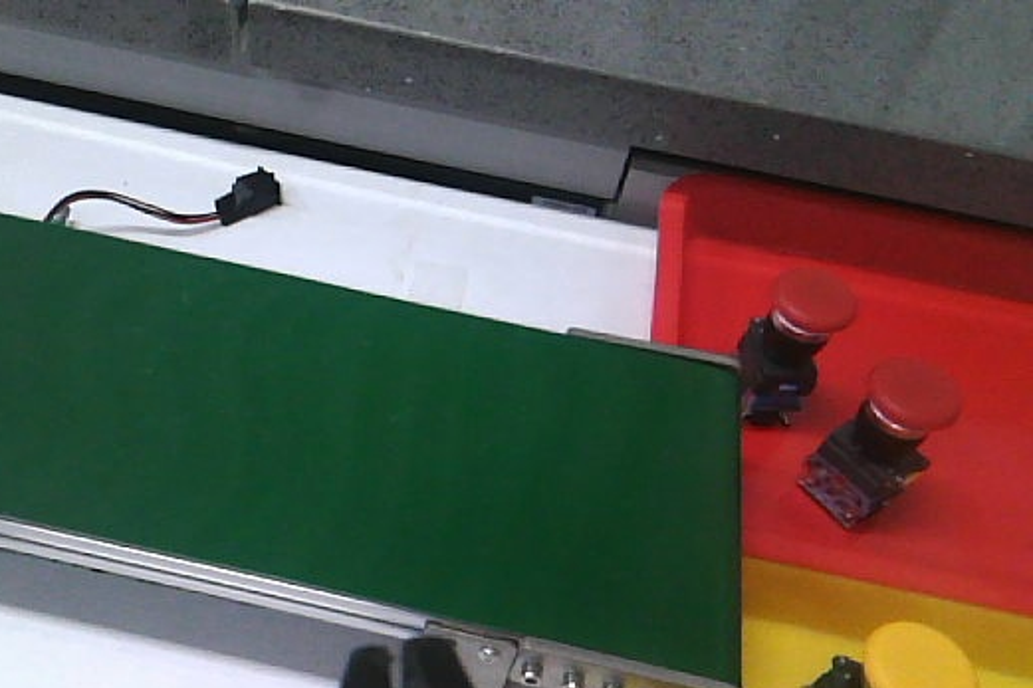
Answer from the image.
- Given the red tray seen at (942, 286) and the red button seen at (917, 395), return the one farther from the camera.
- the red tray
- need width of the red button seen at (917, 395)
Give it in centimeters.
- 3.7 centimeters
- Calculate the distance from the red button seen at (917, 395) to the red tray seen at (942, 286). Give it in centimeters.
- 19.7 centimeters
